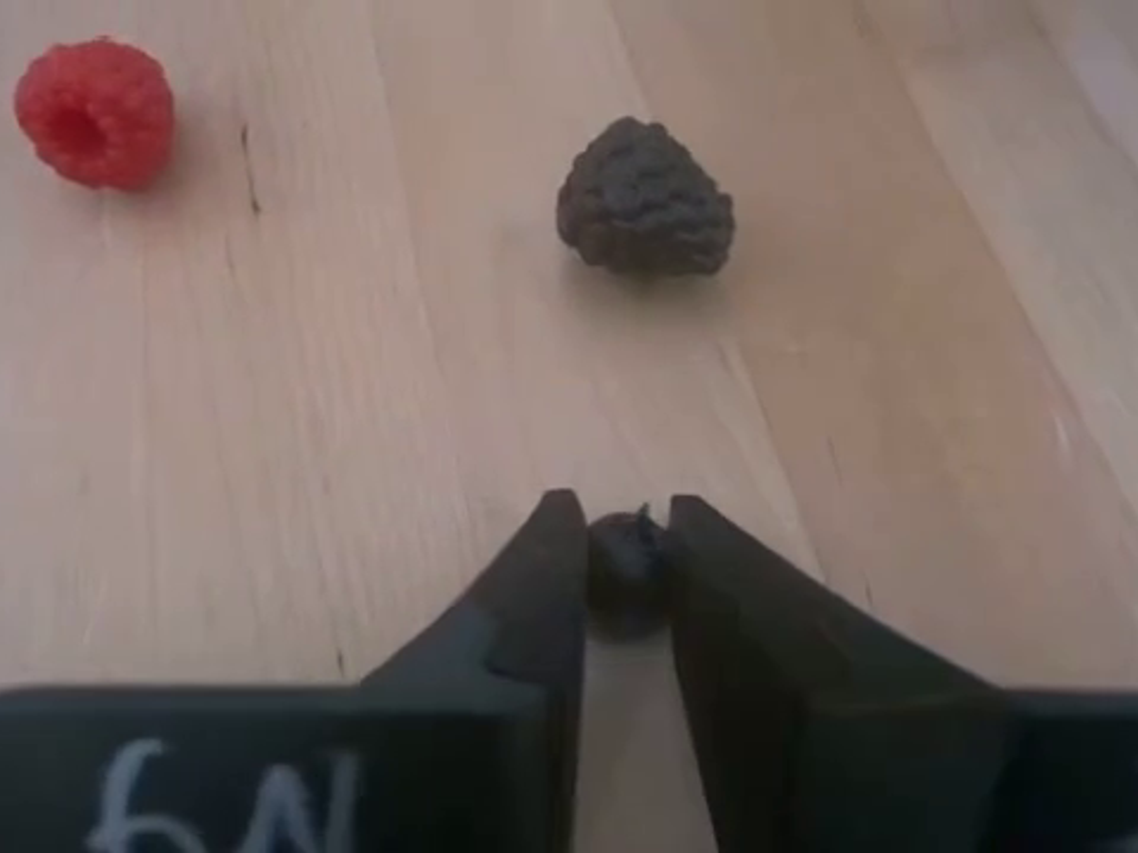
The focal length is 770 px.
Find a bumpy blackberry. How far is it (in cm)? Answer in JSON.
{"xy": [648, 202], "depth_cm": 10.6}
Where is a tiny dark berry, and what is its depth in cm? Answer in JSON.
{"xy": [619, 565], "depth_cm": 9.5}
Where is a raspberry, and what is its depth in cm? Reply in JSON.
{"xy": [93, 112], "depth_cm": 11.7}
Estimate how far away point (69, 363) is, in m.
0.11
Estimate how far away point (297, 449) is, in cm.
10.7
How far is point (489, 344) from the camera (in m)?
0.11
